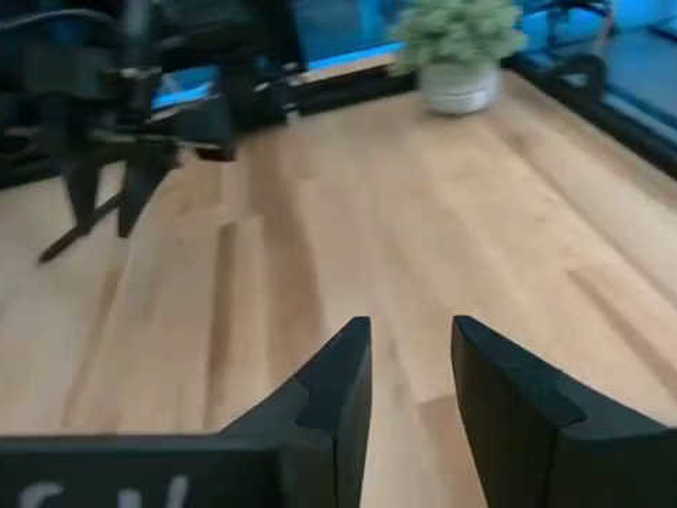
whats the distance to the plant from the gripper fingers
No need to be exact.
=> The fingertips are 44 centimeters from the plant.
